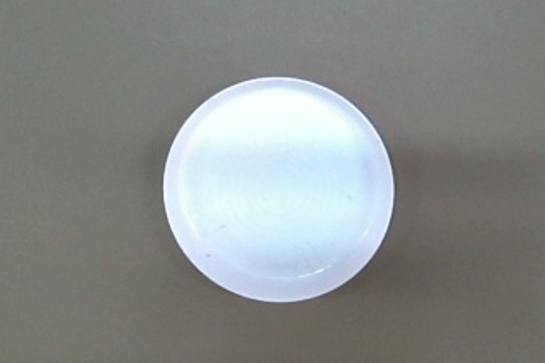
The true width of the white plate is 7.3 inches.
